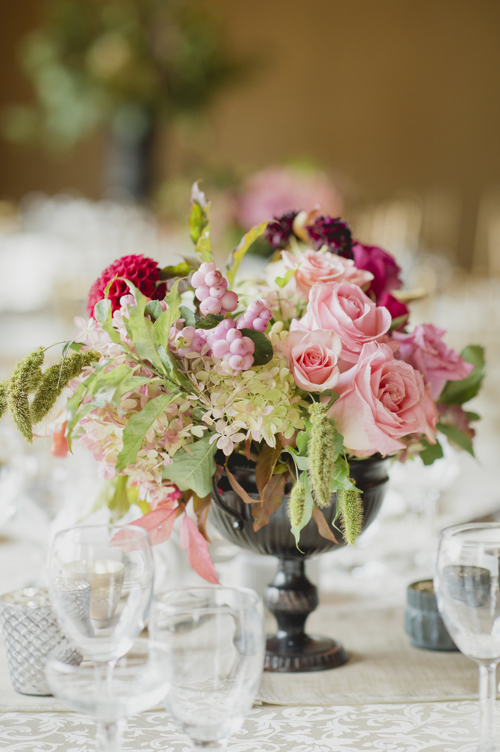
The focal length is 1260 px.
Check whether the distance from the camera to the black urn vase at (292, 559) exceeds 20 inches.
Yep
What is the Euclidean distance between the black urn vase at (292, 559) and the urn pedestal base at (292, 623)?
The segment joining the black urn vase at (292, 559) and the urn pedestal base at (292, 623) has a length of 2.4 inches.
Which is the more distant of the stemmed glass at (101, 586) and the urn pedestal base at (292, 623)?
Given the stemmed glass at (101, 586) and the urn pedestal base at (292, 623), the farther one from the lens is the urn pedestal base.
I'd like the distance from the camera to the dark grey votive cup at (425, 619).
The distance from the camera to the dark grey votive cup at (425, 619) is 47.5 inches.
